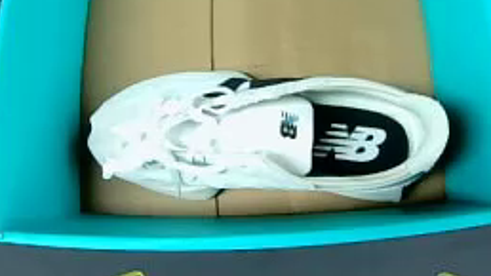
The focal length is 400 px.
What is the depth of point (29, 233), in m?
0.231
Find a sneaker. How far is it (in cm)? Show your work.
Pixel: (179, 134)
Opposite edges: (267, 188), (268, 81)
Size in the image = √((268 − 267)² + (188 − 81)²) = 107 px
Real size ≈ 7.2 cm
Depth = focal length × real size / size in the image = 400 × 7.2 / 107 = 26.9 cm
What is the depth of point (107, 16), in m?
0.383
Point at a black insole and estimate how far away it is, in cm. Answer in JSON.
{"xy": [358, 141], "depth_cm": 31.3}
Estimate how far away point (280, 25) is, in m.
0.377
